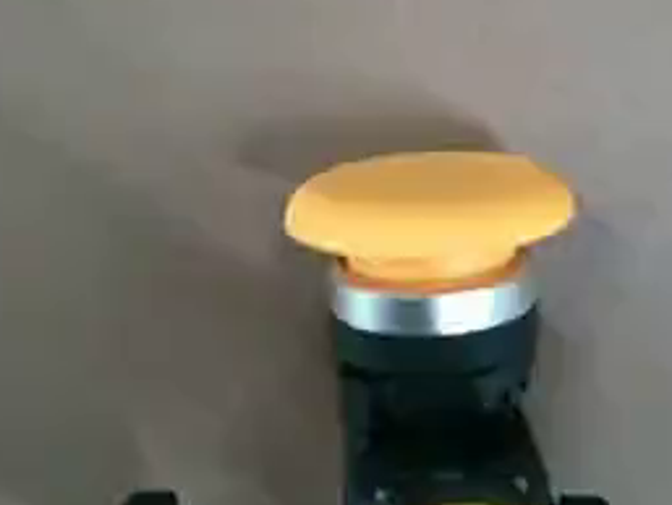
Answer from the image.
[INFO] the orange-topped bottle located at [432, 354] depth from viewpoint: 12.8 centimeters
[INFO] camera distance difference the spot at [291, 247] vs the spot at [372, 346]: 2.5 centimeters
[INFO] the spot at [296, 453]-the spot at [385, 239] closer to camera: the spot at [385, 239]
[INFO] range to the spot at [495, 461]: 13.1 centimeters
